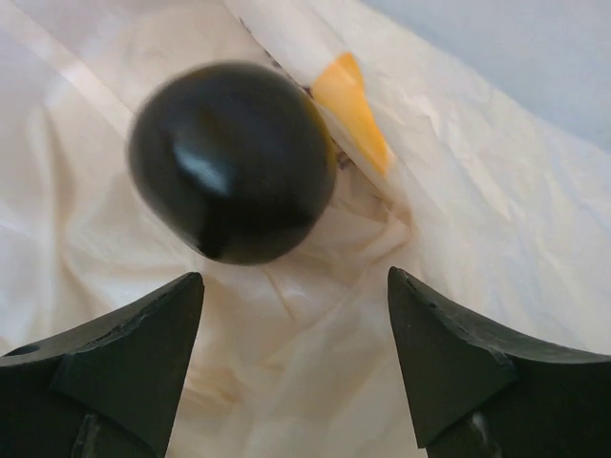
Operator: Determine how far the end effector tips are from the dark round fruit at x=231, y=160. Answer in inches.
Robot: Something like 2.5in.
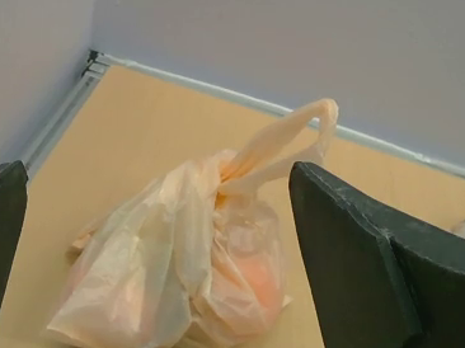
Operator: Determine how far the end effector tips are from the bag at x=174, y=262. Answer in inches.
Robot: Something like 11.9in.
